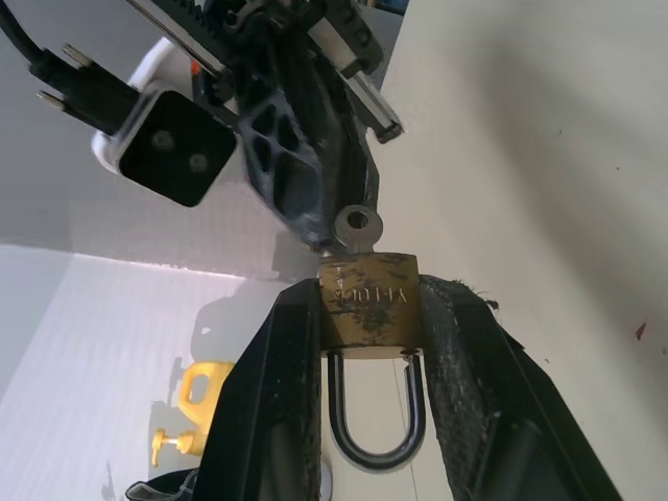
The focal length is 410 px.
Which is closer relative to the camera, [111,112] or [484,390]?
[484,390]

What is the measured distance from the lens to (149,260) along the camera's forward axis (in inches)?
32.39

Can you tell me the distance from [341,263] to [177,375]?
2.268 feet

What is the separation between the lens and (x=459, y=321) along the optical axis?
0.072 m

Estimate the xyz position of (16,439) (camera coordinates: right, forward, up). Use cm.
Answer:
(-46.6, 59.2, -27.2)

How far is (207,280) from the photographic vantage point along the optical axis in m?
0.839

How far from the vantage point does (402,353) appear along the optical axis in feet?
0.305

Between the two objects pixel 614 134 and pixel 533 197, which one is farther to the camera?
pixel 533 197

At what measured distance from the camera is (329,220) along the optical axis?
102 millimetres

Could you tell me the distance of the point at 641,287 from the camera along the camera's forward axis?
0.150 m

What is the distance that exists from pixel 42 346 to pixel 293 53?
0.782m

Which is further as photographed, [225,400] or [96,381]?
[96,381]

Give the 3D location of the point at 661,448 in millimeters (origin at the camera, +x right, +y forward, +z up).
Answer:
(109, 135, -65)

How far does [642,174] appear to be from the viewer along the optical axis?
0.156 m

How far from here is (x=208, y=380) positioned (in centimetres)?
64.5

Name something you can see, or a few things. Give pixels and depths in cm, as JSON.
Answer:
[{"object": "key", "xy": [355, 228], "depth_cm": 10.4}, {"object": "brass padlock", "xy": [371, 303], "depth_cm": 9.1}]

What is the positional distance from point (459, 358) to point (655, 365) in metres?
0.119

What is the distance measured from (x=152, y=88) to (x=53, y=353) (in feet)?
2.319
